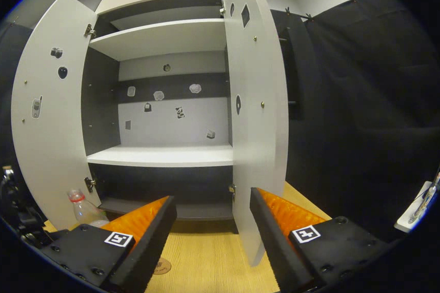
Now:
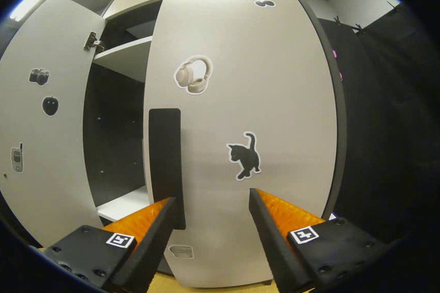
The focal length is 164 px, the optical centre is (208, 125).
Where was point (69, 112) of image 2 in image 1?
[73, 78]
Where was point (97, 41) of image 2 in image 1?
[92, 30]
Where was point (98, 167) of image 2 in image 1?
[89, 123]
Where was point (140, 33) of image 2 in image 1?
[120, 23]
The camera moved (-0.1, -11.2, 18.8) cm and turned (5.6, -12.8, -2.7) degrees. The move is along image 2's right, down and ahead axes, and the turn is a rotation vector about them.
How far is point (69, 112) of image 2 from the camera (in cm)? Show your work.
In image 1: (73, 78)
Lens distortion: too large to triangulate
Depth by eye ≈ 28.2 cm
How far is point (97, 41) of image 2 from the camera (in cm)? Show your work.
In image 1: (92, 30)
Lens distortion: too large to triangulate
Depth by eye ≈ 31.9 cm
